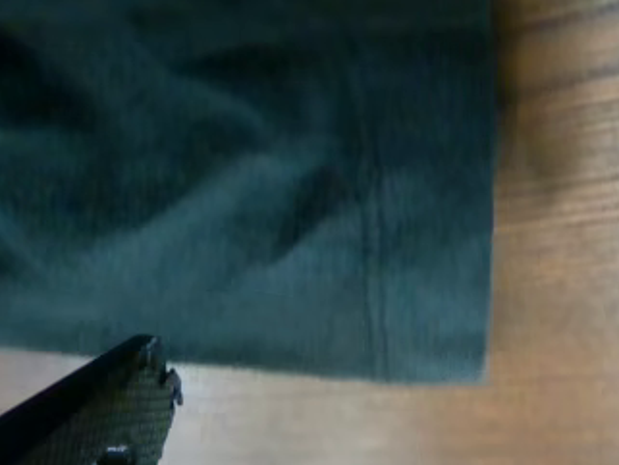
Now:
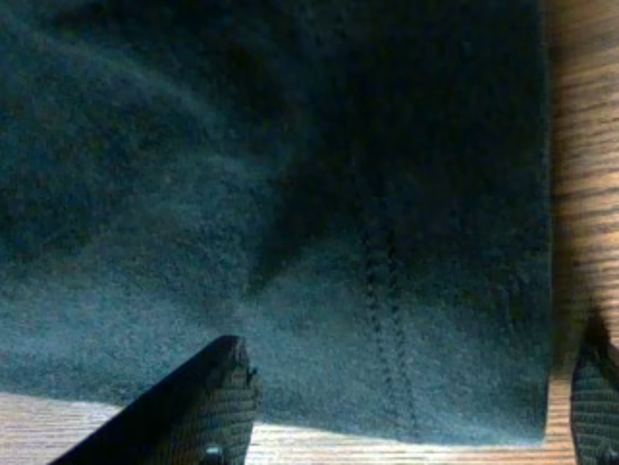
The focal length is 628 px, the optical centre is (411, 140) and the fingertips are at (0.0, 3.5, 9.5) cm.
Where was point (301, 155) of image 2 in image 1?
[323, 160]
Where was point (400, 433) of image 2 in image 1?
[374, 375]
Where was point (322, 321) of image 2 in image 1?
[323, 285]
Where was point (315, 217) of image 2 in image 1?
[329, 203]
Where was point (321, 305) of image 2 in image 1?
[323, 272]
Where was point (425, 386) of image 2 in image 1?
[398, 337]
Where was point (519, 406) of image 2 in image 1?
[465, 349]
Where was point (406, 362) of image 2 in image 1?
[385, 317]
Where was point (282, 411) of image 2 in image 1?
[278, 363]
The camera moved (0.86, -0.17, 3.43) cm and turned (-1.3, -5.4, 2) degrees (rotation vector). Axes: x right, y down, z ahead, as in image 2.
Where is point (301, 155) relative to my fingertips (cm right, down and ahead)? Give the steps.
Match in image 1: (323, 160)
Lens distortion: small
With the camera's turn undone = (323, 160) rotated by (1.3, 5.4, -2) degrees = (383, 148)
Disparity in x = 383 - 301 = 82 px
Pixels from centre = 383 - 411 = -28 px
Depth = (focal length × move right - pixels from centre × move ahead) / disparity = (628 × 0.86 - (-28) × 3.43) / 82 = (540.08 - (-96.04)) / 82 = 636.12 / 82 = 7.8 cm
Right of the camera = (x - centre x) × depth / focal length = (301 - 411) × 7.8 / 628 = -1.4 cm
Down from the camera = (y - centre y) × depth / focal length = (155 - 140) × 7.8 / 628 = 0.2 cm
Offset = (right, down, depth) - fingertips = (-1.4, 0.2, 7.8) - (0.0, 3.5, 9.5) = (-1.4, -3.3, -1.7) cm
Would closing now pinch that exact spot? no
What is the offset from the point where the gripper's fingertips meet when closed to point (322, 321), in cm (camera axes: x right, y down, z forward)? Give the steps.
Match in image 1: (323, 285)
Lens distortion: small
With the camera's turn undone = (323, 285) rotated by (1.3, 5.4, -2) degrees = (388, 271)
Disparity in x = 388 - 322 = 66 px
Pixels from centre = 388 - 411 = -23 px
Depth = (focal length × move right - pixels from centre × move ahead) / disparity = (628 × 0.86 - (-23) × 3.43) / 66 = (540.08 - (-78.89)) / 66 = 618.97 / 66 = 9.4 cm
Right of the camera = (x - centre x) × depth / focal length = (322 - 411) × 9.4 / 628 = -1.3 cm
Down from the camera = (y - centre y) × depth / focal length = (321 - 140) × 9.4 / 628 = 2.7 cm
Offset = (right, down, depth) - fingertips = (-1.3, 2.7, 9.4) - (0.0, 3.5, 9.5) = (-1.3, -0.8, -0.1) cm
Would closing now pinch that exact spot? yes
